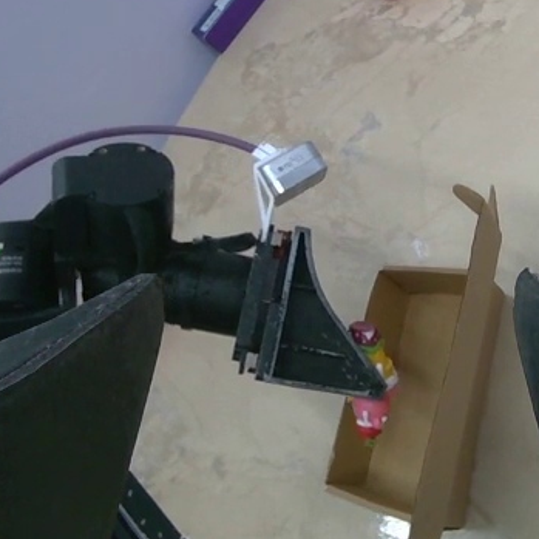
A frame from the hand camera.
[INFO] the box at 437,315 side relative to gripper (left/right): right
